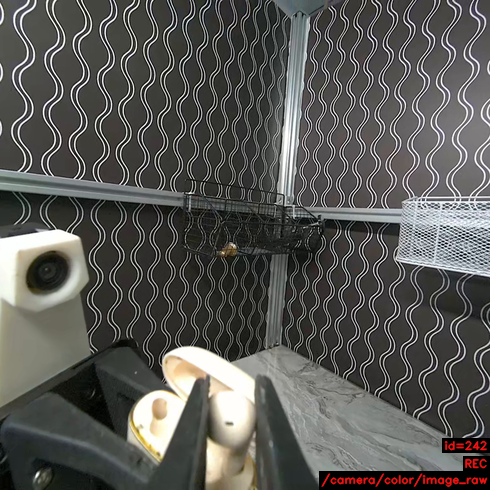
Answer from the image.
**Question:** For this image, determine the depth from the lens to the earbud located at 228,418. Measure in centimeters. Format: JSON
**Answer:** {"value_cm": 7.5}

